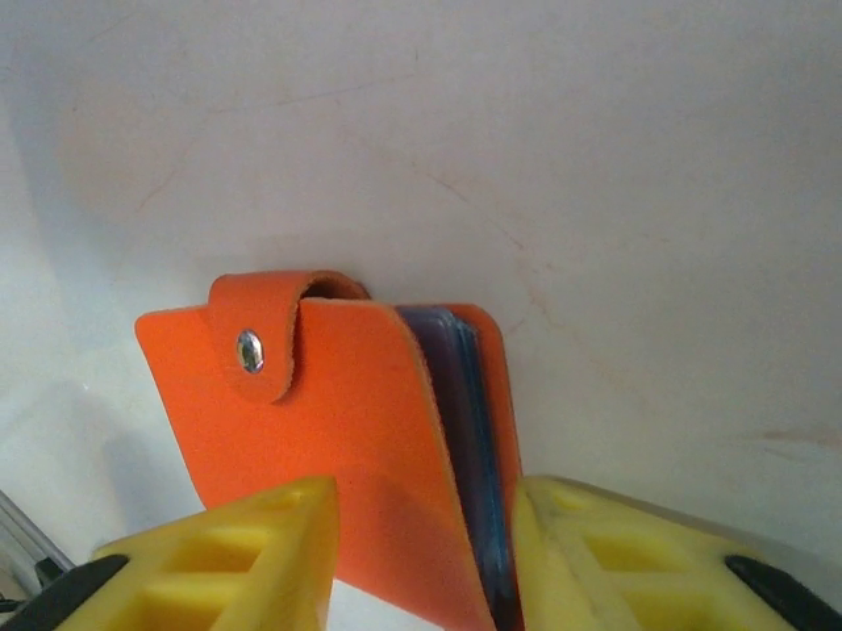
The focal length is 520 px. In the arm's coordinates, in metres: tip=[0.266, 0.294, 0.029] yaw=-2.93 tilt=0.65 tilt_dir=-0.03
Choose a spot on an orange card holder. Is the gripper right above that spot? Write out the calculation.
Orange card holder: pixel (337, 404)
Going straight down, the gripper lands at: (425, 500)
Gap right in the image ≈ -0.019 m
Gap up in the image ≈ 0.014 m
Image right, in the arm's axes = (cos(yaw), sin(yaw)) = (cos(-2.93), sin(-2.93)) = (-0.978, -0.210)
Image up, in the arm's axes = (-sin(yaw), cos(yaw)) = (0.210, -0.978)
Move = gap right × image right + gap up × image up = -0.019 × (-0.978, -0.210) + 0.014 × (0.210, -0.978) = (0.022, -0.010) m
Target = tip + move = (0.266, 0.294) + (0.022, -0.010) = (0.288, 0.284) m
Distance to move = √(0.022² + (-0.010)²) = 0.024 m
Lined up (within 0.02 m)? 0.024 ≥ 0.02, so no
